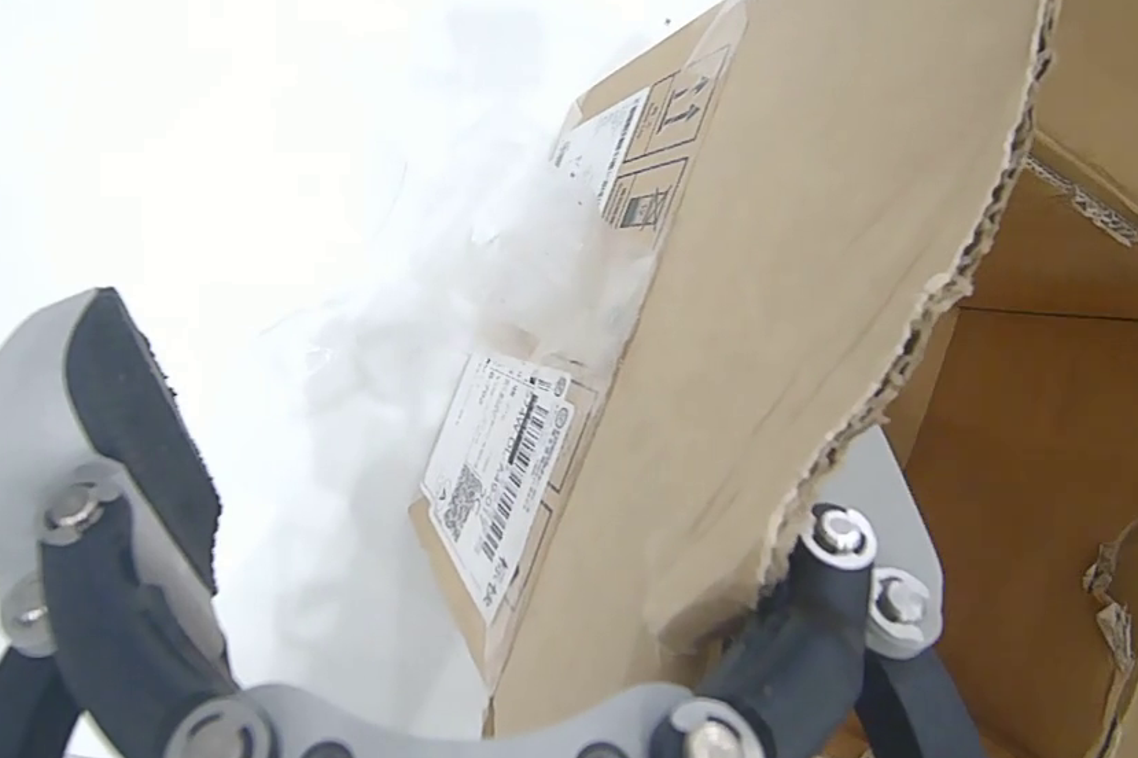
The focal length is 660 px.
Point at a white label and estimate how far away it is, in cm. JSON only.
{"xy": [511, 414], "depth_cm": 24.8}
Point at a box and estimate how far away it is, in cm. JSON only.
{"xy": [1028, 56], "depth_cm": 7.5}
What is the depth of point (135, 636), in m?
0.068
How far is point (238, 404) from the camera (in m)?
0.315
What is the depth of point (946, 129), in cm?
8.3
